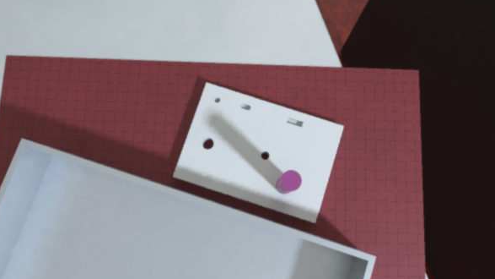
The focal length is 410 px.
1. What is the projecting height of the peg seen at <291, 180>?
70 mm.
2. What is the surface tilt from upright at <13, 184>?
1 degree.
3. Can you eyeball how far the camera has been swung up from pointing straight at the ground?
9 degrees.
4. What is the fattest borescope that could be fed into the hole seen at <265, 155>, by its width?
8 mm.
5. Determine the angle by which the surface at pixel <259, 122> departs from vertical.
90 degrees.
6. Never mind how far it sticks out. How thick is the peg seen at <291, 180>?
16 mm.
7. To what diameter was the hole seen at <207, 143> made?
11 mm.
